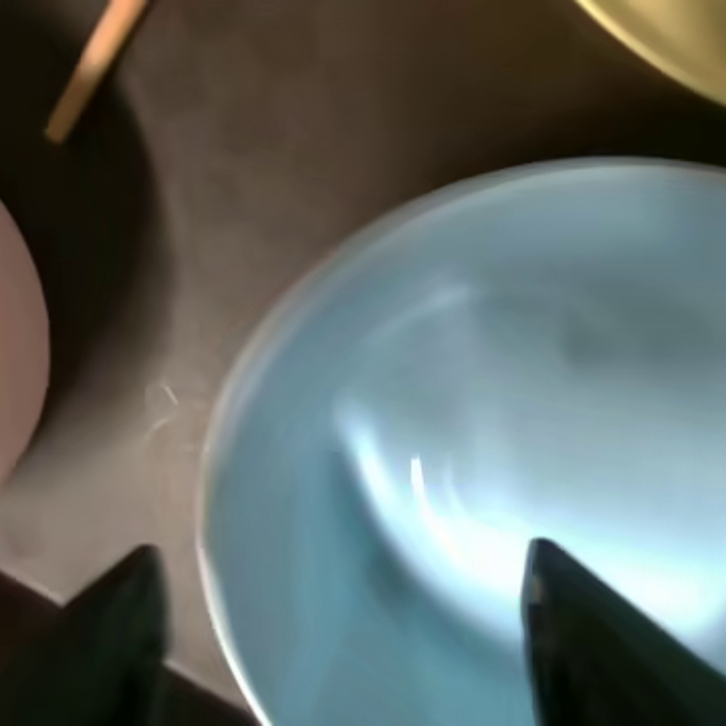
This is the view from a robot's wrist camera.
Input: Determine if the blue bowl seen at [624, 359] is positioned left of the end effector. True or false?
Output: false
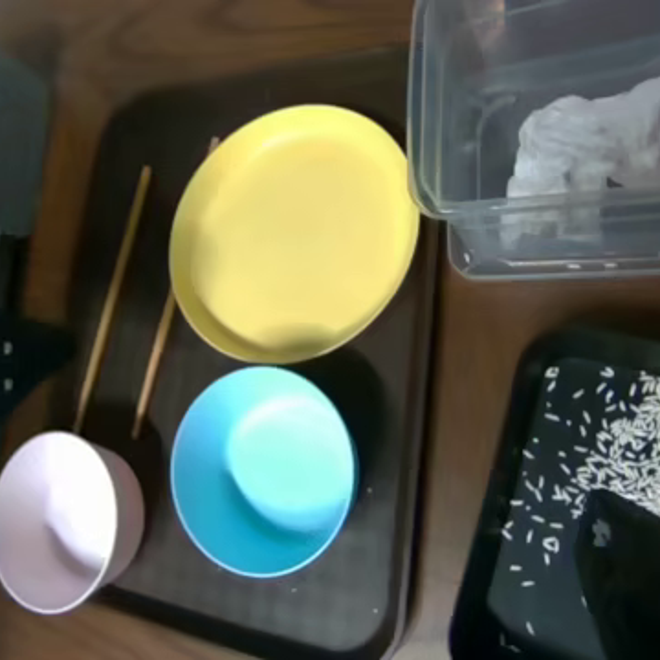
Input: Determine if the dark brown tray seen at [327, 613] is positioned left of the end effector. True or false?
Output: false
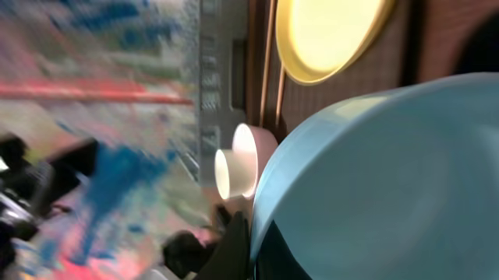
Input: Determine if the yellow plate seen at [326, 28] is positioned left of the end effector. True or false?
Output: false
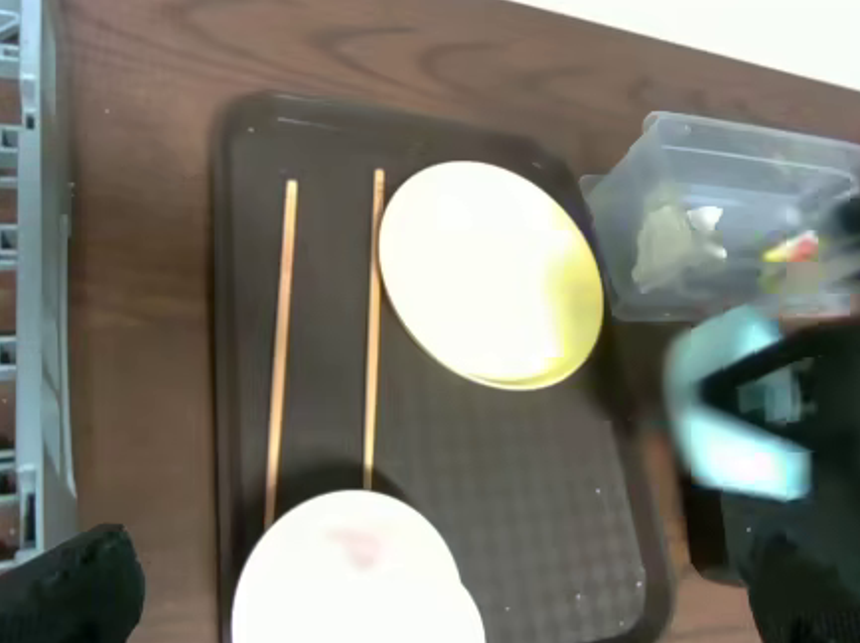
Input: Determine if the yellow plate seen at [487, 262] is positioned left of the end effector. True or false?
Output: false
